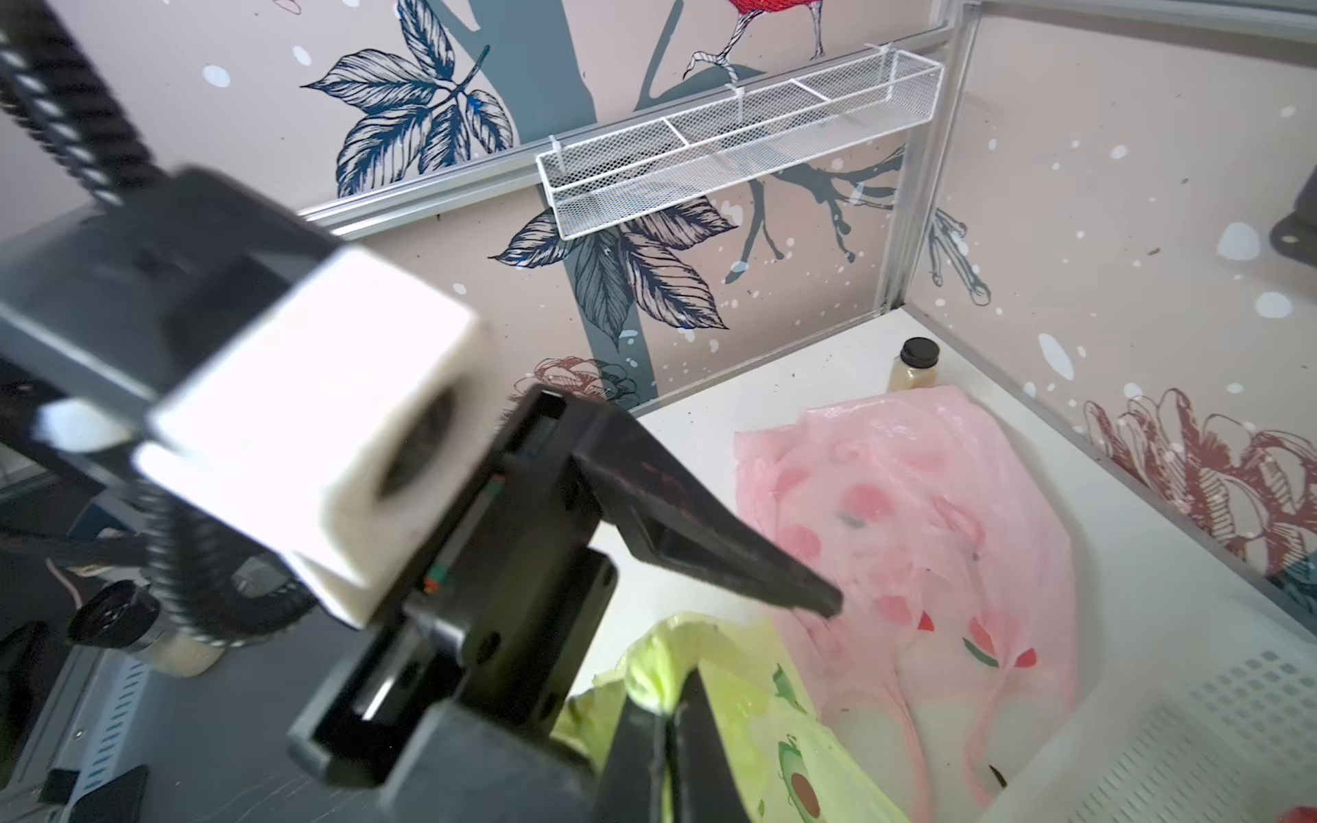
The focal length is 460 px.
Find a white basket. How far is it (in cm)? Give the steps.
Pixel: (628, 173)
Opposite edges: (546, 194), (942, 75)
Apparent size = √((942 - 546)² + (194 - 75)²) = 413 px
Physical size ≈ 45.1 cm
Distance from the camera = focal length · physical size / apparent size = 460 · 45.1 / 413 = 50.2 cm
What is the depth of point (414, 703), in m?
0.11
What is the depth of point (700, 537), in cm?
13.0
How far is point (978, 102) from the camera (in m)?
0.60
